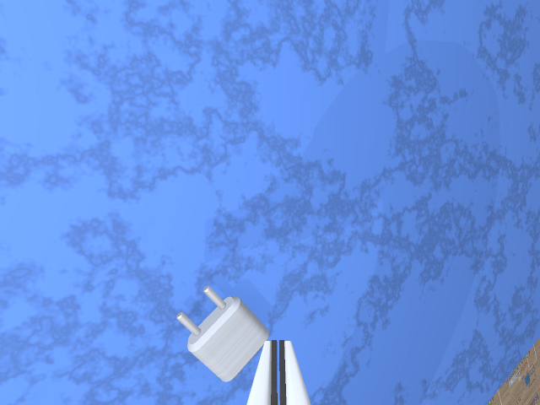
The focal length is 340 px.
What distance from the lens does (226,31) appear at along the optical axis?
0.604 ft

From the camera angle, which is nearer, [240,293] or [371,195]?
[240,293]

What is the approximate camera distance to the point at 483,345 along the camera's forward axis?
1.124 ft

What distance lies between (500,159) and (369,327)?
8.17 inches

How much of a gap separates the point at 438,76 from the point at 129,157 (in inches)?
9.42

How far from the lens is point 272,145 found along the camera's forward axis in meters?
0.205

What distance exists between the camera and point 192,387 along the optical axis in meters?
0.196

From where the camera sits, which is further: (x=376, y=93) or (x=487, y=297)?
(x=487, y=297)

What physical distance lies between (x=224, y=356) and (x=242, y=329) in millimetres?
17

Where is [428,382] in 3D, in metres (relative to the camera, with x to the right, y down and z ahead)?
(0.142, 0.161, 0.305)

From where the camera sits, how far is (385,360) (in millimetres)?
274

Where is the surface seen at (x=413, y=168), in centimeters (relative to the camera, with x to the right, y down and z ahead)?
(11.3, -2.7, 26.7)

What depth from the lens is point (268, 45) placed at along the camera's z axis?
0.646ft

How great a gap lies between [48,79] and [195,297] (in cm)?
12.7

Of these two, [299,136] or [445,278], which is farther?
[445,278]

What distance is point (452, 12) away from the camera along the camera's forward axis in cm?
26.9

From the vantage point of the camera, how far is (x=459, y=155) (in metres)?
0.292
